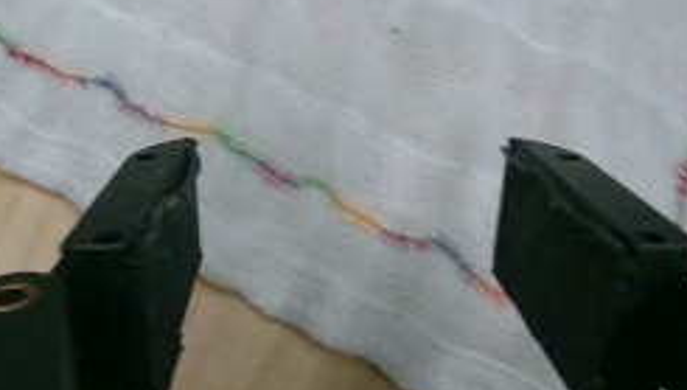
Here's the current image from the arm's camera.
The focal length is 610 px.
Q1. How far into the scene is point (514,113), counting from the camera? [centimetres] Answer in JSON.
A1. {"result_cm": 16}

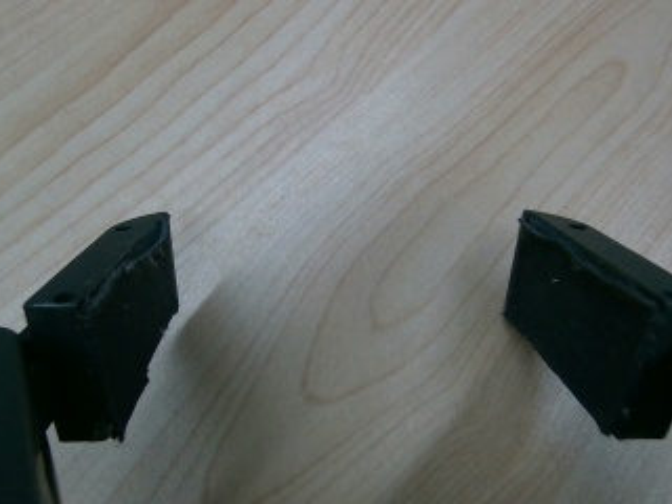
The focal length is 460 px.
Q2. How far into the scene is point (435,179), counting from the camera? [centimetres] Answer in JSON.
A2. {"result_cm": 12}

